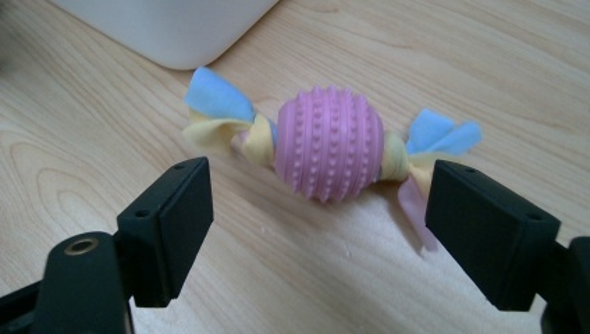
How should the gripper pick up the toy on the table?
Grip it around its bumpy middle.

Quick one: depth of the spot at pixel (284, 138)? Answer in centimeters. Answer in a sentence.
It's about 13.5 cm away.

Is it the case that the spot at pixel (472, 164) is closer to the camera than the spot at pixel (426, 195)?
No

What depth would a depth sensor at the camera report for the spot at pixel (273, 77)? Answer in centimeters. Answer in a sentence.
I'd say 20.9 cm.

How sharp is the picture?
Slightly soft and grainy.

Checking: how far is the pink studded ball toy at pixel (329, 142) from my camera right now? Answer in centimeters. Tell me briefly.
Around 13.1 cm.

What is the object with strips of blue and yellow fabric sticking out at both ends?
It looks like a pet chew toy with a bumpy rubber middle.

